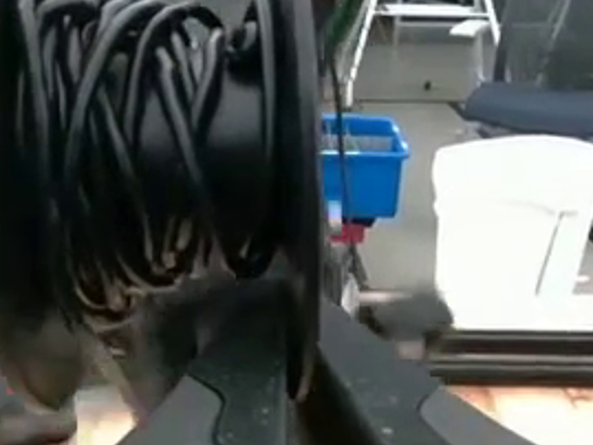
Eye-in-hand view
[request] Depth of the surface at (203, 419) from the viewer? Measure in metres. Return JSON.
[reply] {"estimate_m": 0.065}
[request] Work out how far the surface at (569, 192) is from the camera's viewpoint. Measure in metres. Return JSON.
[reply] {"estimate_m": 1.769}
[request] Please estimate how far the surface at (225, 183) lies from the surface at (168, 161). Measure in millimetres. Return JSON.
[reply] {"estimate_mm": 9}
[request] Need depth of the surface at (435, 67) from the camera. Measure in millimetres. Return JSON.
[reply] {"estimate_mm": 5070}
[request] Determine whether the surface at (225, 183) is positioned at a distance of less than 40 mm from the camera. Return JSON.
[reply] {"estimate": false}
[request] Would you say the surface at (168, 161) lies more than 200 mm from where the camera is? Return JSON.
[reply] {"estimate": false}
